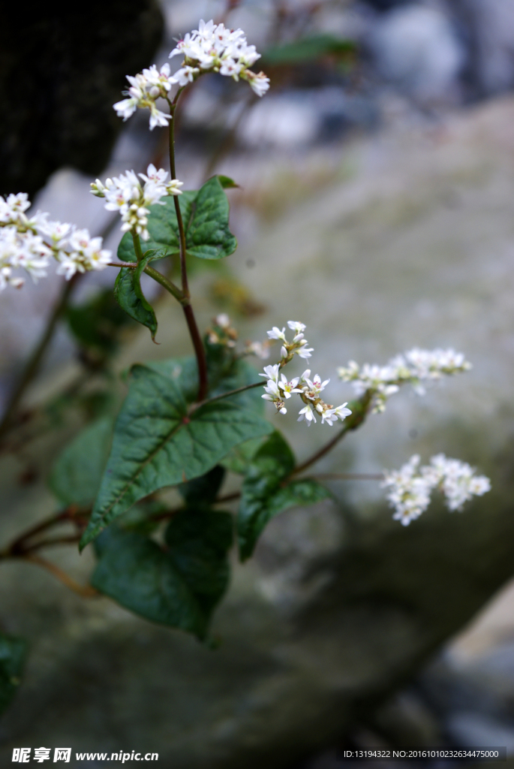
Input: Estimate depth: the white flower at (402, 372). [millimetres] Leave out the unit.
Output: 260
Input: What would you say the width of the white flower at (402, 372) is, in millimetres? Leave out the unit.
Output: 14
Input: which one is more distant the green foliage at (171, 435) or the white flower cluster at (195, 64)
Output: green foliage
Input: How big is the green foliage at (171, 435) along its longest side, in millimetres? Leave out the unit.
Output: 75
